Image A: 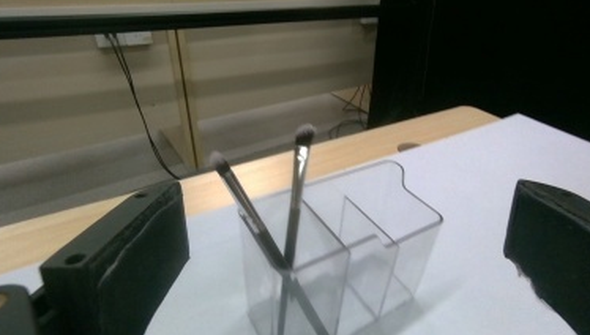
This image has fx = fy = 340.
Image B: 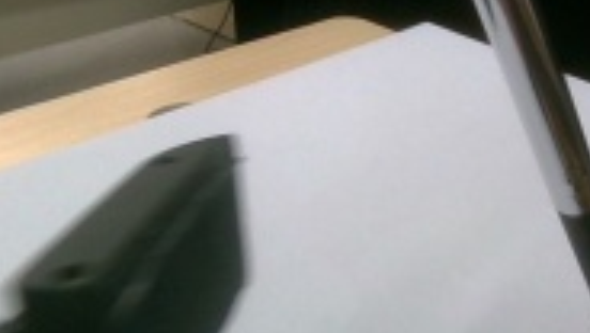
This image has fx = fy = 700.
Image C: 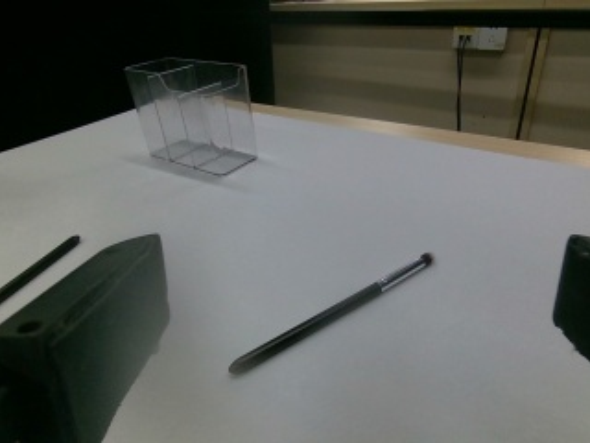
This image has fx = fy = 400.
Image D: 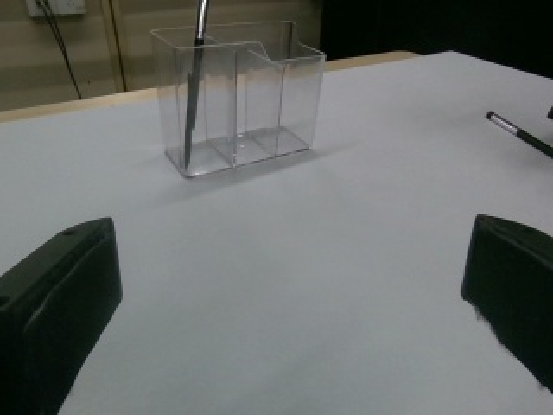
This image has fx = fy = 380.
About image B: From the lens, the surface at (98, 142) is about 45.2 cm away.
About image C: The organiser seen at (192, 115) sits 40.0 cm from the camera.
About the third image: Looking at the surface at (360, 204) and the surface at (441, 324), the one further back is the surface at (360, 204).
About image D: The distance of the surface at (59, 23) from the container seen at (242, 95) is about 128.0 cm.
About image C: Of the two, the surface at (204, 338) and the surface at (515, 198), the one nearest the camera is the surface at (204, 338).
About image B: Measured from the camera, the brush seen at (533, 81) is 8.4 cm away.
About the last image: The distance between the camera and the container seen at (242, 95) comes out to 27.9 cm.
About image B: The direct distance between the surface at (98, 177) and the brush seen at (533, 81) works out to 36.0 cm.
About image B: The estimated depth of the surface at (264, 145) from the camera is 44.6 cm.
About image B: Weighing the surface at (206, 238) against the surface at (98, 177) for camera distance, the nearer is the surface at (206, 238).
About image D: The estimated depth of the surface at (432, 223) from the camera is 27.4 cm.
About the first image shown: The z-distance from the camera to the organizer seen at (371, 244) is 19.2 cm.
